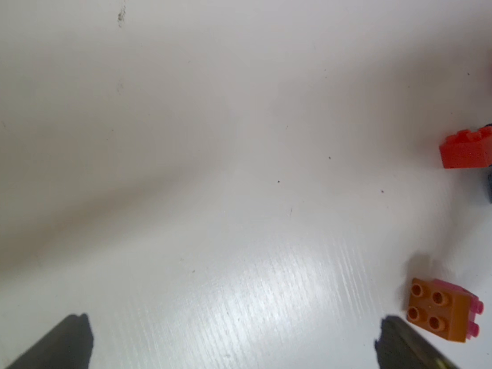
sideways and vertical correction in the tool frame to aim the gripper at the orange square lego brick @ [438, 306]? Move the gripper 14.8 cm right and 9.7 cm down.
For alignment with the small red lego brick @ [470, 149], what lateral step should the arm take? Looks like 18.5 cm right.
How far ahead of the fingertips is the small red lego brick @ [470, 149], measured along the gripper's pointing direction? I'd say 14.9 cm.
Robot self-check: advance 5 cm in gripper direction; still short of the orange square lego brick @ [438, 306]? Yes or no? Yes
